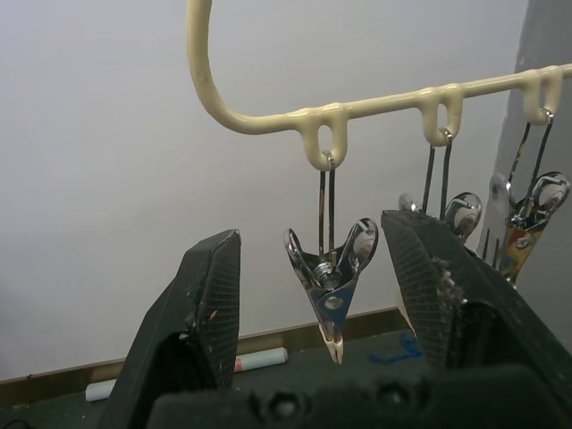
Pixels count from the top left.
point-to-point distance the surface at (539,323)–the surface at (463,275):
0.6 in
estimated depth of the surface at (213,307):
2.9 in
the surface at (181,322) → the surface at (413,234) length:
2.2 in
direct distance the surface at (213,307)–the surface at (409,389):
1.6 in
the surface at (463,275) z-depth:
2.7 in
